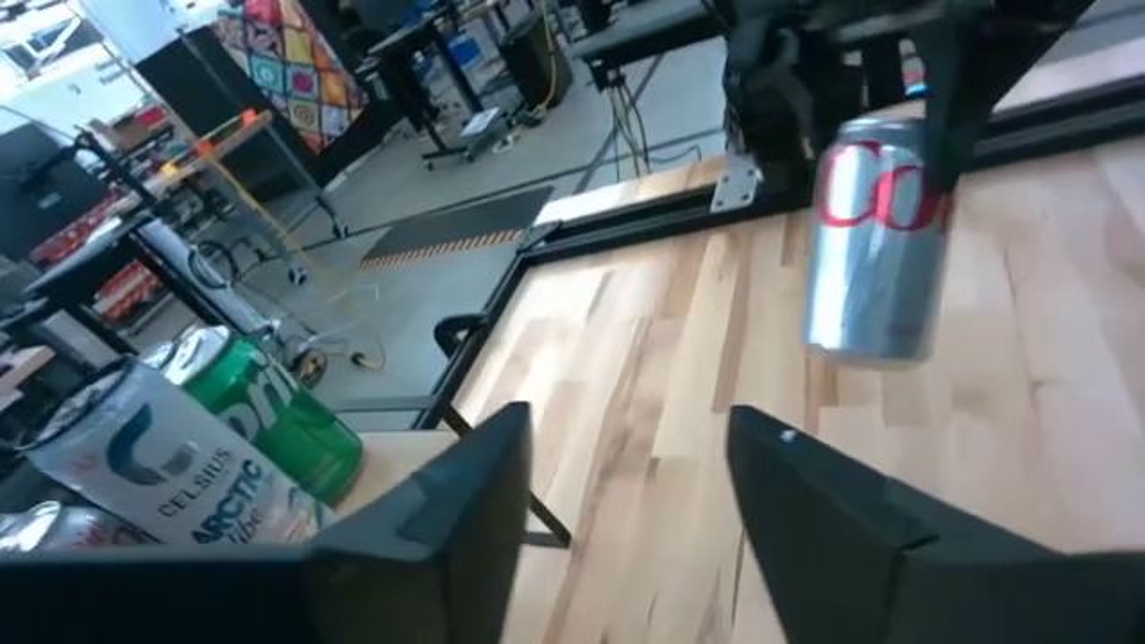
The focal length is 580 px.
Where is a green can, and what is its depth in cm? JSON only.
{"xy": [212, 364], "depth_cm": 32.0}
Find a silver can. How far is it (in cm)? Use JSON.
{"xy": [881, 229], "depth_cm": 27.4}
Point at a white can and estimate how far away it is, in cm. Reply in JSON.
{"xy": [133, 446], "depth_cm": 24.5}
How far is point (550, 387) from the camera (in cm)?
60.7
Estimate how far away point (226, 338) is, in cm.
33.4
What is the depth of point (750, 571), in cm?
37.2
